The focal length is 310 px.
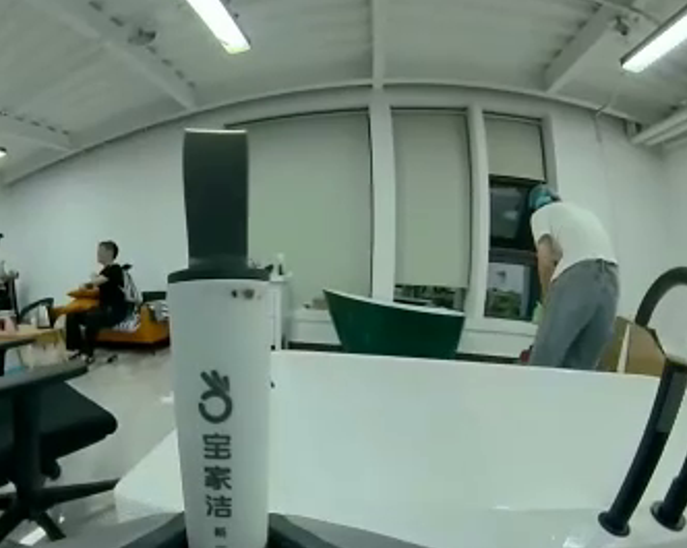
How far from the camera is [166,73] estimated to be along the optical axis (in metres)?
2.377

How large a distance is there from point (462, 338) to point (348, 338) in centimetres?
118.8

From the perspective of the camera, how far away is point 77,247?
3.184 meters

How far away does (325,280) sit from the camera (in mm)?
3218

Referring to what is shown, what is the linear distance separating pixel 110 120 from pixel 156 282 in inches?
79.73

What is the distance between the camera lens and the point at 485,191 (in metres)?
3.058

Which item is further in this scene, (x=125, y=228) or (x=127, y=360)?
(x=125, y=228)

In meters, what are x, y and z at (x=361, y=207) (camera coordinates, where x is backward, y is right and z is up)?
(-3.203, 0.178, 0.638)

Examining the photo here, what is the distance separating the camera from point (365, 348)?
2.518 m

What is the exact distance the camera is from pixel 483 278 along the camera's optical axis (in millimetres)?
3059

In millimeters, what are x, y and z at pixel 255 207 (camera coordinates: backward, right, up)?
(-3213, -868, 706)

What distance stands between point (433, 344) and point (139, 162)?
362.0 centimetres

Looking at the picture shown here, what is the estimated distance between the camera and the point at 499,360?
3.031 meters

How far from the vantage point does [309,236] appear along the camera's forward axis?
10.543 ft

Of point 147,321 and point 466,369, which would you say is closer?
point 466,369

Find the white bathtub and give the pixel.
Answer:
(460,443)

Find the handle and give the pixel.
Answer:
(222, 443)

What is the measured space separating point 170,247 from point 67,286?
180.7 centimetres

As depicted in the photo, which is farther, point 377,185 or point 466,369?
point 377,185
